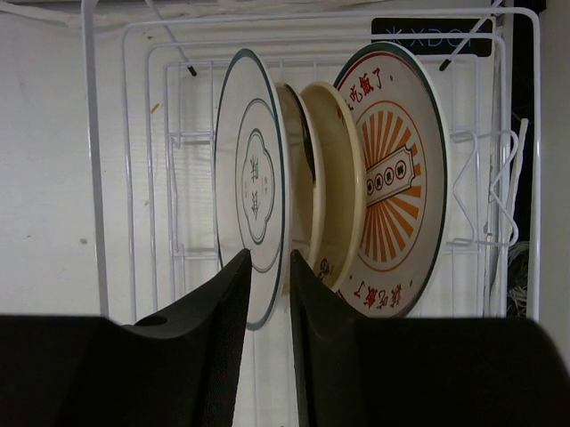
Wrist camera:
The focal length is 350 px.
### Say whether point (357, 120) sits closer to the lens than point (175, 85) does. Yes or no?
Yes.

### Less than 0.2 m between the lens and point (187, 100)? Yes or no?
No.

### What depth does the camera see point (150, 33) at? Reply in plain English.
From where the picture was taken, point (150, 33) is about 0.326 m away.

